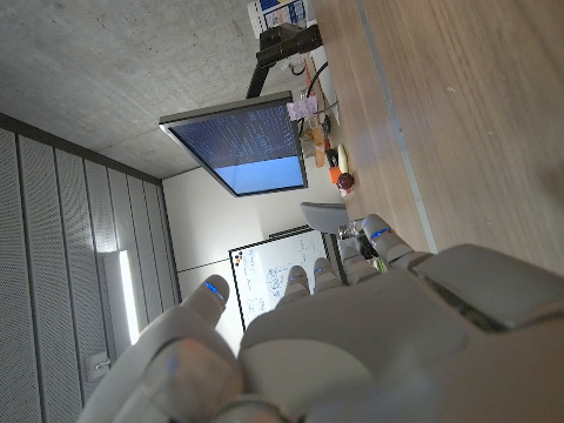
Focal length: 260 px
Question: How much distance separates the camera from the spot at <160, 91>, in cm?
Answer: ~142.8 cm

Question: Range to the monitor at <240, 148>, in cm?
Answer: ~84.9 cm

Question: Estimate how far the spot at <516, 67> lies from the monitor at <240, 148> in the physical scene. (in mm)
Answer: ~774 mm

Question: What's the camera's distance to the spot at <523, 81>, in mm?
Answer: ~123 mm

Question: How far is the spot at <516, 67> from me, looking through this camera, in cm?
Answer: ~12.5 cm

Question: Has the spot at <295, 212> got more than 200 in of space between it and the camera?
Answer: no

